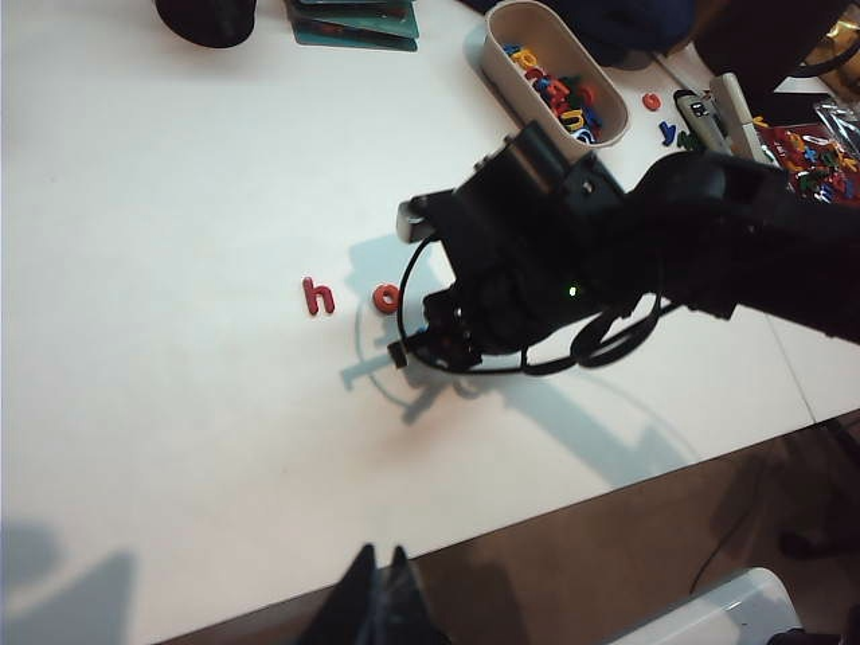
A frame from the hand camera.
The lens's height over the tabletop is 44.9 centimetres.
